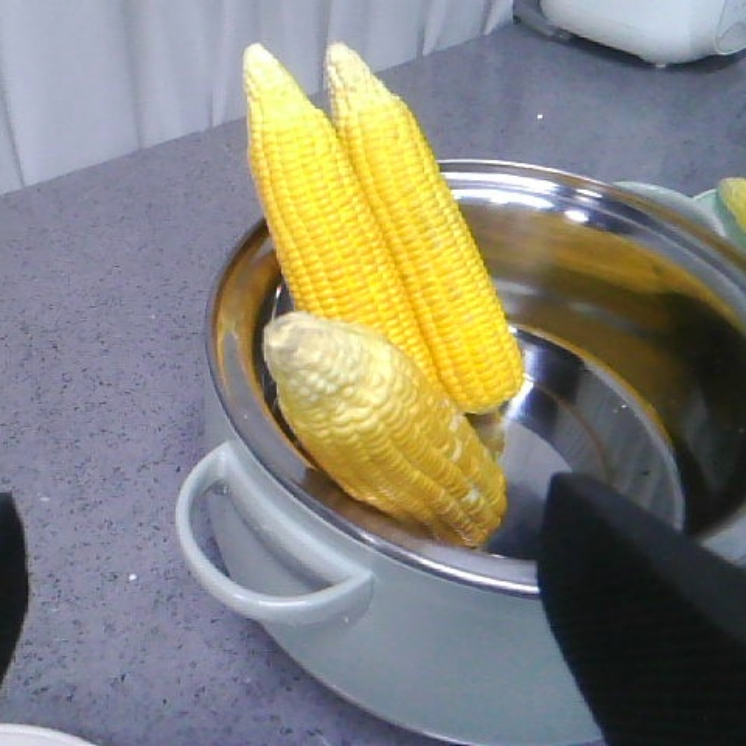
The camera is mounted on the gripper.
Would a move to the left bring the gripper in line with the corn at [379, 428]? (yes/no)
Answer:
No
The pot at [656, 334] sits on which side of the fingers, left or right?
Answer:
Right
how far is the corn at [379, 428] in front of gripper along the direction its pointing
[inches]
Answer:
Roughly 3.4 inches
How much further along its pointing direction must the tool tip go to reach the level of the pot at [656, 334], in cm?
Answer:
Roughly 23.4 centimeters
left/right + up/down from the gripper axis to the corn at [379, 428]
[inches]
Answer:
Right 1.1 inches / down 1.2 inches
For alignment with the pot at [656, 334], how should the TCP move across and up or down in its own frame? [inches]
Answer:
Right 7.1 inches / down 2.4 inches
